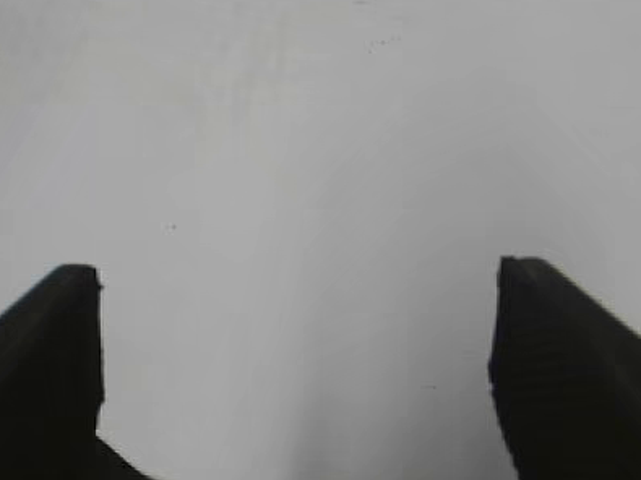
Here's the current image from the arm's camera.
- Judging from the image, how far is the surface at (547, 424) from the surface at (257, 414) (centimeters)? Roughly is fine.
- Roughly 26 cm
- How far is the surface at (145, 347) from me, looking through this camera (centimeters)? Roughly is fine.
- Roughly 36 cm
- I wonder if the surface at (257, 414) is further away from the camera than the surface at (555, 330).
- Yes
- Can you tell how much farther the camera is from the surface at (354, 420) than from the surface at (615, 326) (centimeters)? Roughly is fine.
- Roughly 25 cm
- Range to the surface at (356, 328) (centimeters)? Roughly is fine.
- Roughly 36 cm
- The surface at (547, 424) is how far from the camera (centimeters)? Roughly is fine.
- Roughly 10 cm
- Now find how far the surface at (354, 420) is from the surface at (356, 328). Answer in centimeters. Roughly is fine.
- Roughly 4 cm
